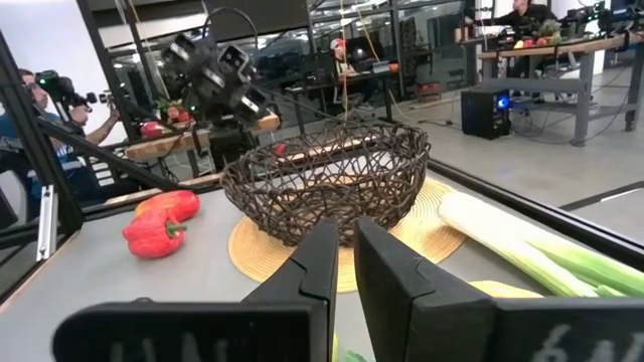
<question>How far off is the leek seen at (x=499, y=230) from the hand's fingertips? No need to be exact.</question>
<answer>319 mm</answer>
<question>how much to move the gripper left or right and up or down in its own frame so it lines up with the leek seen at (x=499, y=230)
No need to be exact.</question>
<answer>right by 189 mm and down by 127 mm</answer>
